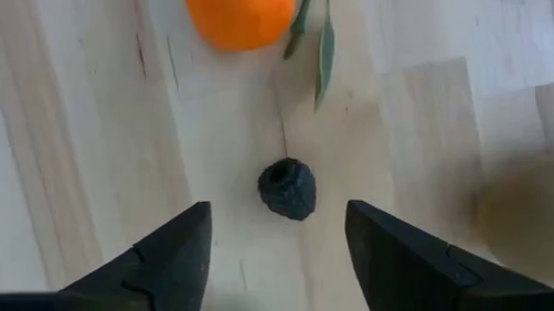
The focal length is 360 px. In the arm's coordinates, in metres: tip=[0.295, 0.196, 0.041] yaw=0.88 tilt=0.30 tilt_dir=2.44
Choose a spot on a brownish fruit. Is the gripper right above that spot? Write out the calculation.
Brownish fruit: at (553, 216)
Where the gripper would land: (280, 201)
Gap right in the image ≈ 0.099 m
Gap up in the image ≈ -0.005 m
Image right, in the arm's axes = (cos(yaw), sin(yaw)) = (cos(0.88), sin(0.88)) = (0.637, 0.771)
Image up, in the arm's axes = (-sin(yaw), cos(yaw)) = (-0.771, 0.637)
Move = gap right × image right + gap up × image up = 0.099 × (0.637, 0.771) + (-0.005) × (-0.771, 0.637) = (0.067, 0.073) m
New position = tip + move = (0.295, 0.196) + (0.067, 0.073) = (0.362, 0.269) m
Distance to move = √(0.067² + 0.073²) = 0.099 m
Lined up (within 0.02 m)? 0.099 ≥ 0.02, so no
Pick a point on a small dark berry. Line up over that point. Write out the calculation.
Small dark berry: at (287, 188)
Where the gripper would land: (280, 201)
Gap right in the image ≈ 0.003 m
Gap up in the image ≈ 0.005 m
Image right, in the arm's axes = (cos(yaw), sin(yaw)) = (cos(0.88), sin(0.88)) = (0.637, 0.771)
Image up, in the arm's axes = (-sin(yaw), cos(yaw)) = (-0.771, 0.637)
Move = gap right × image right + gap up × image up = 0.003 × (0.637, 0.771) + 0.005 × (-0.771, 0.637) = (-0.002, 0.005) m
New position = tip + move = (0.295, 0.196) + (-0.002, 0.005) = (0.293, 0.201) m
Distance to move = √((-0.002)² + 0.005²) = 0.005 m
Already lined up (within 0.02 m)? 0.005 < 0.02, so yes
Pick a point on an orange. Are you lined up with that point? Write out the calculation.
Orange: at (238, 1)
Where the gripper would land: (280, 201)
Gap right in the image ≈ -0.015 m
Gap up in the image ≈ 0.069 m
Image right, in the arm's axes = (cos(yaw), sin(yaw)) = (cos(0.88), sin(0.88)) = (0.637, 0.771)
Image up, in the arm's axes = (-sin(yaw), cos(yaw)) = (-0.771, 0.637)
Move = gap right × image right + gap up × image up = -0.015 × (0.637, 0.771) + 0.069 × (-0.771, 0.637) = (-0.063, 0.032) m
New position = tip + move = (0.295, 0.196) + (-0.063, 0.032) = (0.232, 0.228) m
Distance to move = √((-0.063)² + 0.032²) = 0.071 m
Lined up (within 0.02 m)? 0.071 ≥ 0.02, so no
